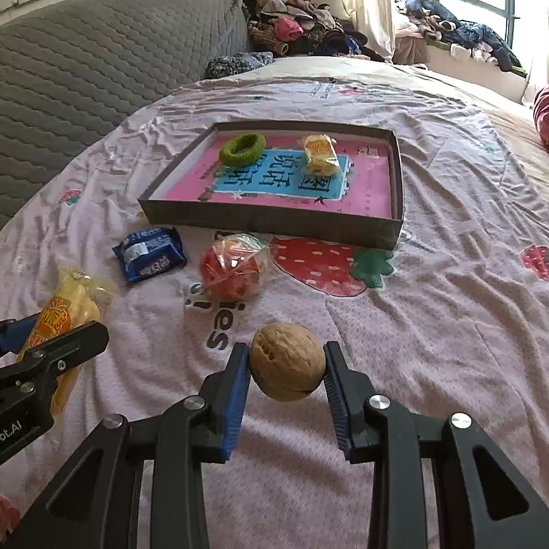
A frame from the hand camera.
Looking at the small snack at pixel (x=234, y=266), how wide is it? About 0.057 metres.
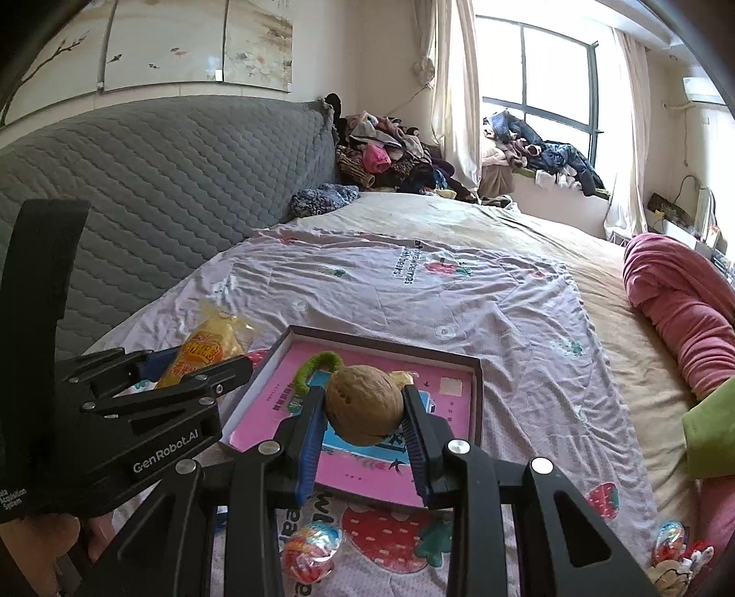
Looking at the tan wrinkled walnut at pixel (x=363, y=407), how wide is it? About 0.031 metres.
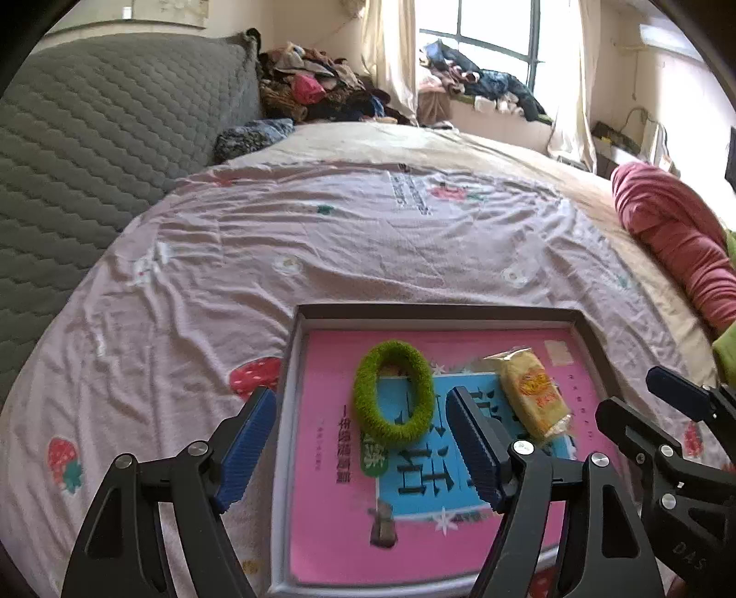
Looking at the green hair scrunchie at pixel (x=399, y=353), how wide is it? About 0.060 metres.
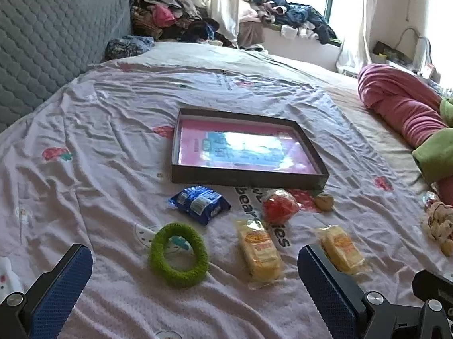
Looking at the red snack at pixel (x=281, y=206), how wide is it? About 0.052 metres.
